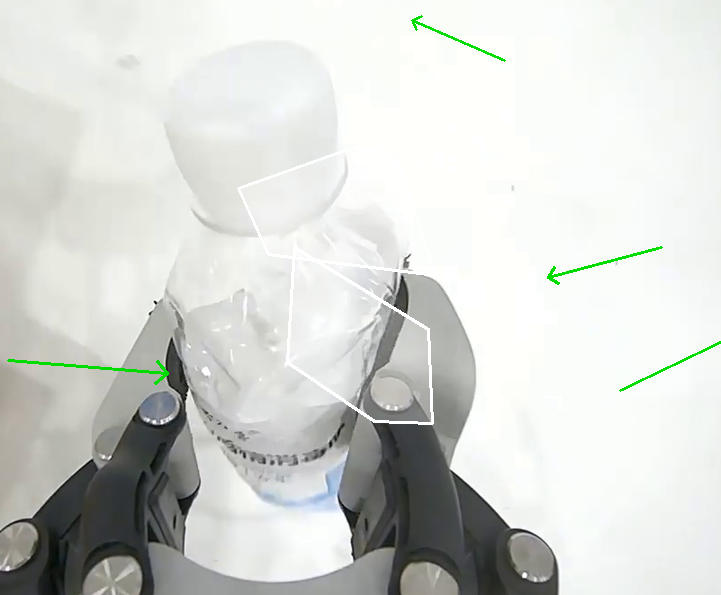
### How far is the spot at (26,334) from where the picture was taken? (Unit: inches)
8.2 inches

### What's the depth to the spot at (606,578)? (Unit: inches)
9.8 inches

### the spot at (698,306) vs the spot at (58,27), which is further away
The spot at (698,306)

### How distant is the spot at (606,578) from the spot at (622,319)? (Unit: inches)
5.6 inches

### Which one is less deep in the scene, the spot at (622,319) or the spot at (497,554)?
The spot at (497,554)

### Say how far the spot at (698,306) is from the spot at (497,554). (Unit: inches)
9.2 inches

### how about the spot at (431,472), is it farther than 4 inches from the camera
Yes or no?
No

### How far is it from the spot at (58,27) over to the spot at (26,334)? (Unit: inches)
6.5 inches

